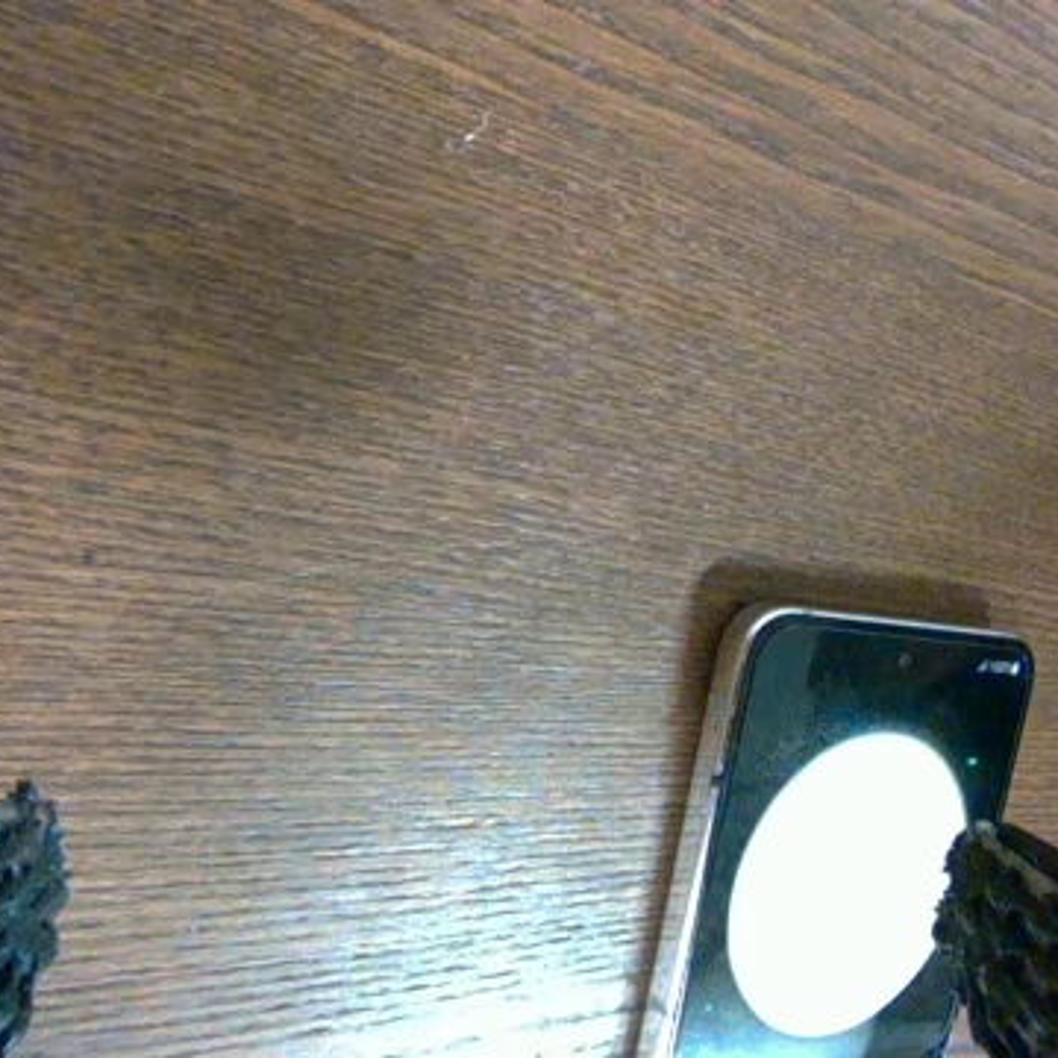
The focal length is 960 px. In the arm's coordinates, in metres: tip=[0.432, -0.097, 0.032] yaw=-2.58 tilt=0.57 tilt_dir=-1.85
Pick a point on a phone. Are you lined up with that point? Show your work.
Phone: at (862, 721)
Spot straight below the gripper: (381, 745)
Offset right in the image ≈ 0.084 m
Offset up in the image ≈ -0.004 m
Image right, in the arm's axes = (cos(yaw), sin(yaw)) = (cos(-2.58), sin(-2.58)) = (-0.846, -0.533)
Image up, in the arm's axes = (-sin(yaw), cos(yaw)) = (0.533, -0.846)
Move = offset right × image right + offset up × image up = 0.084 × (-0.846, -0.533) + (-0.004) × (0.533, -0.846) = (-0.073, -0.041) m
New position = tip + move = (0.432, -0.097) + (-0.073, -0.041) = (0.359, -0.138) m
Length of the move = √((-0.073)² + (-0.041)²) = 0.084 m
Lined up (within 0.02 m)? 0.084 ≥ 0.02, so no
